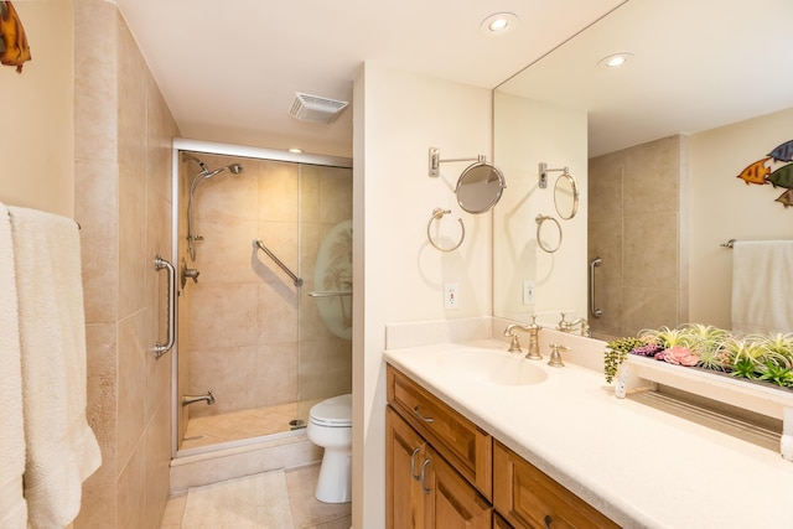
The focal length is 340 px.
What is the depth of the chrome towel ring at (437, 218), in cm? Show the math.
Opposite edges: (445, 209), (445, 252)
True size ≈ 19.9 cm
Apparent size = 252 - 209 = 43 px
Depth = focal length × true size / apparent size = 340 × 19.9 / 43 = 157.3 cm
